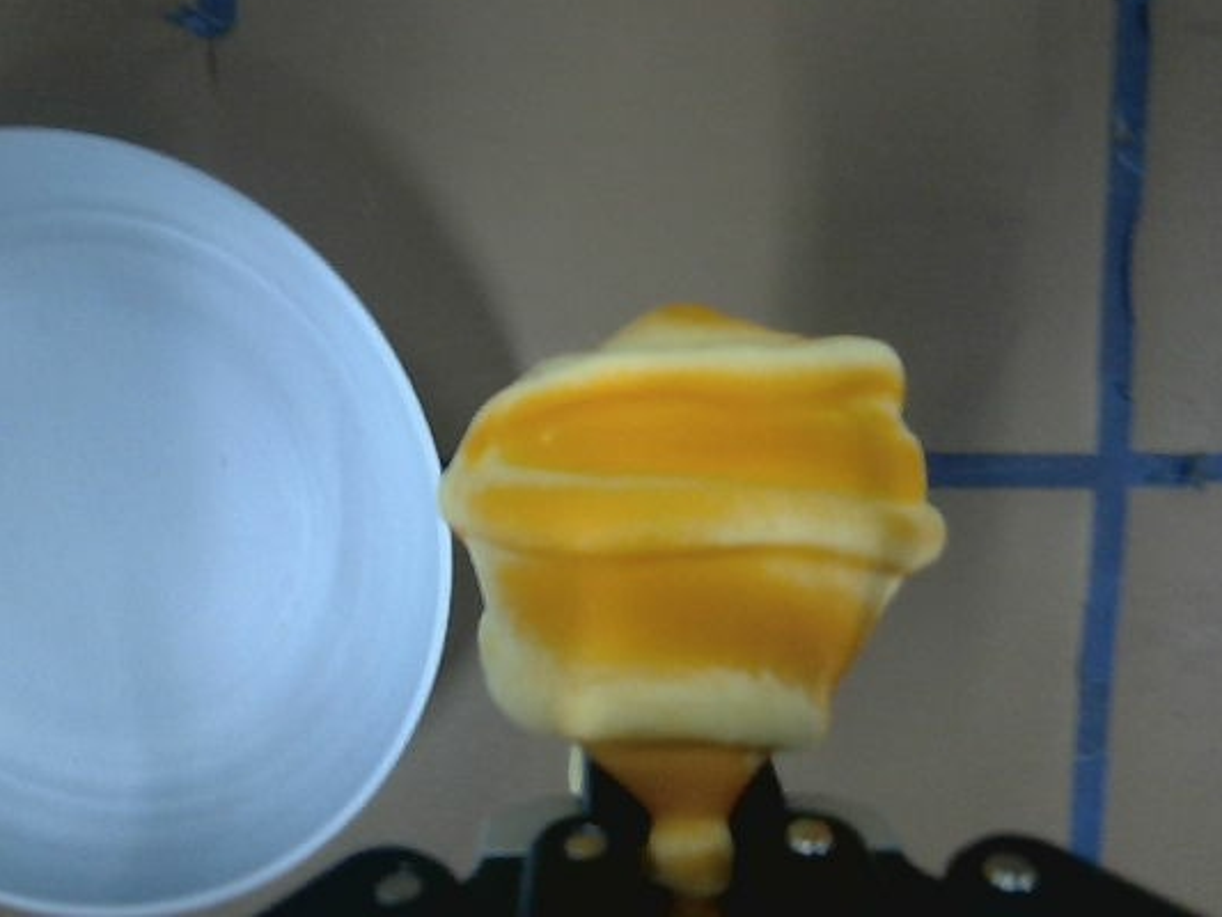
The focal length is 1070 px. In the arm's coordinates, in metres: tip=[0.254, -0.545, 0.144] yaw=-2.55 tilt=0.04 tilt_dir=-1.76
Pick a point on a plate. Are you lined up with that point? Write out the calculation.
Plate: at (152, 544)
Going straight down, the gripper lands at: (666, 753)
Error right in the image ≈ -0.126 m
Error up in the image ≈ 0.005 m
Image right, in the arm's axes = (cos(yaw), sin(yaw)) = (cos(-2.55), sin(-2.55)) = (-0.830, -0.558)
Image up, in the arm's axes = (-sin(yaw), cos(yaw)) = (0.558, -0.830)
Move = error right · image right + error up · image up = -0.126 · (-0.830, -0.558) + 0.005 · (0.558, -0.830) = (0.107, 0.066) m
New position = tip + move = (0.254, -0.545) + (0.107, 0.066) = (0.361, -0.479) m
Distance to move = √(0.107² + 0.066²) = 0.126 m
Lined up (within 0.02 m)? 0.126 ≥ 0.02, so no
